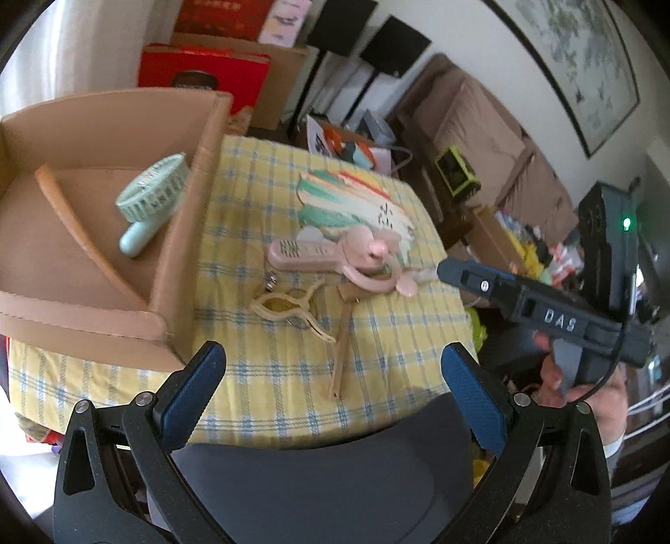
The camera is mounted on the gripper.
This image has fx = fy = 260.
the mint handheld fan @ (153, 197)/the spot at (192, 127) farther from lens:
The spot at (192, 127).
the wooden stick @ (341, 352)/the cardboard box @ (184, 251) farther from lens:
The wooden stick.
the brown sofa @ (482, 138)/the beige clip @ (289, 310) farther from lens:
The brown sofa.
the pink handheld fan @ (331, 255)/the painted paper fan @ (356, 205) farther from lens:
The painted paper fan.
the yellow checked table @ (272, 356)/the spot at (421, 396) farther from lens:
The spot at (421, 396).
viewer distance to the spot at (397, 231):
0.39 metres.
